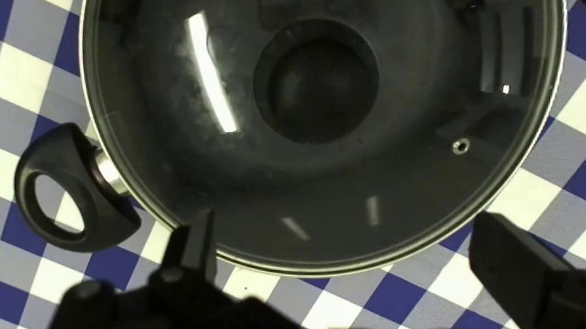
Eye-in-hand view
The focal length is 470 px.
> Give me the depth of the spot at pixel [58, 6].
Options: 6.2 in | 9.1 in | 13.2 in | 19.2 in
13.2 in
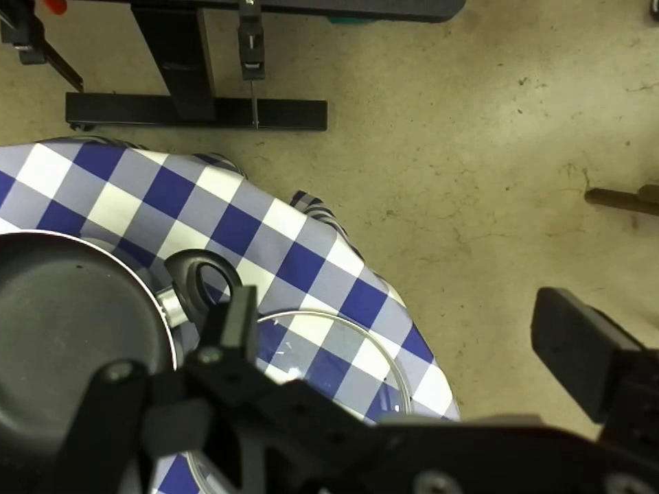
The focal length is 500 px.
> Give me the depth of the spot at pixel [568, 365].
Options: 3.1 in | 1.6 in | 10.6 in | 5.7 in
5.7 in
